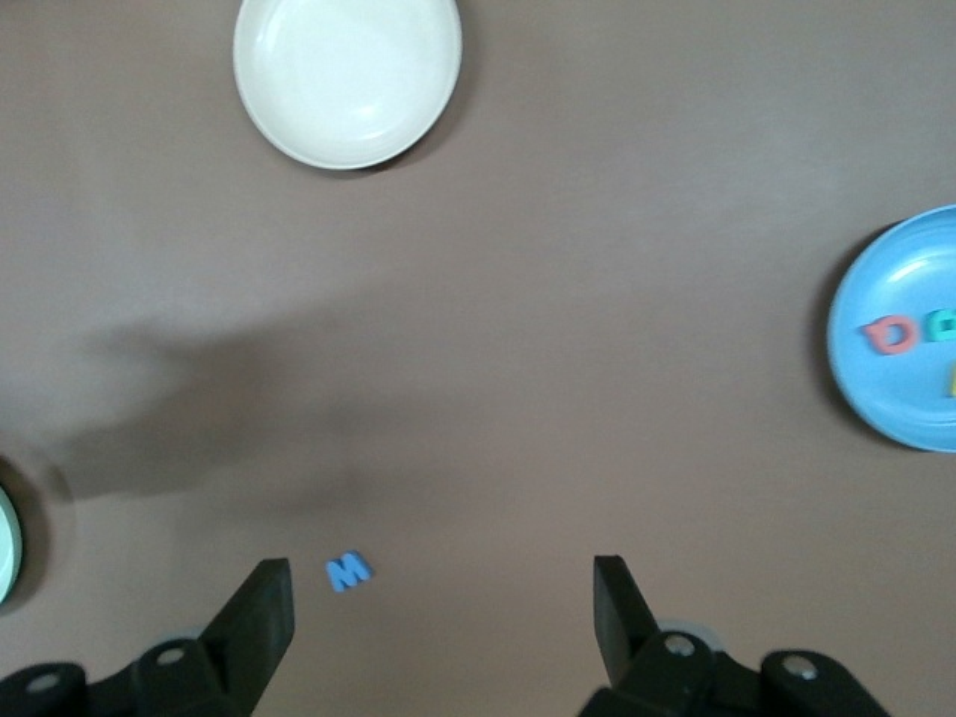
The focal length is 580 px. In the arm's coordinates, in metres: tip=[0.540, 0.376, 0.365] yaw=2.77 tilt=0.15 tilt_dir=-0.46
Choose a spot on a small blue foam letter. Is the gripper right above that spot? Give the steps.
Small blue foam letter: pixel (347, 571)
Where the gripper would land: (527, 385)
Offset right in the image ≈ -0.174 m
Offset up in the image ≈ -0.182 m
Image right, in the arm's axes = (cos(yaw), sin(yaw)) = (cos(2.77), sin(2.77)) = (-0.932, 0.363)
Image up, in the arm's axes = (-sin(yaw), cos(yaw)) = (-0.363, -0.932)
Move = offset right · image right + offset up · image up = -0.174 · (-0.932, 0.363) + (-0.182) · (-0.363, -0.932) = (0.228, 0.106) m
New position = tip + move = (0.540, 0.376) + (0.228, 0.106) = (0.768, 0.482) m
Length of the move = √(0.228² + 0.106²) = 0.251 m
Lined up (within 0.02 m)? 0.251 ≥ 0.02, so no
